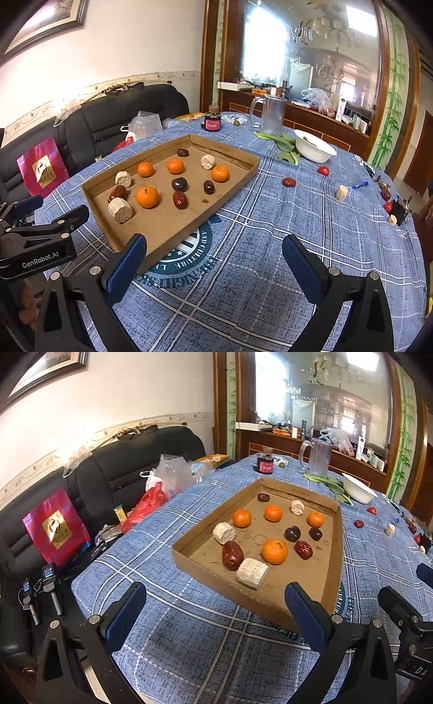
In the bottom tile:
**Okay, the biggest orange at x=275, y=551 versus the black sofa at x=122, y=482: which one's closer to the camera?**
the biggest orange

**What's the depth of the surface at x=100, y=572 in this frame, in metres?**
approx. 0.186 metres

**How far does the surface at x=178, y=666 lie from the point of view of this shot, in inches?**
approx. 4.6 inches

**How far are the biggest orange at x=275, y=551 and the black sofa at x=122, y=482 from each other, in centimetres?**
approx. 99.9 centimetres

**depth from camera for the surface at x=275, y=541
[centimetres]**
approx. 21.2 centimetres

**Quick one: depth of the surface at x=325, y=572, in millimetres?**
approx. 205 millimetres

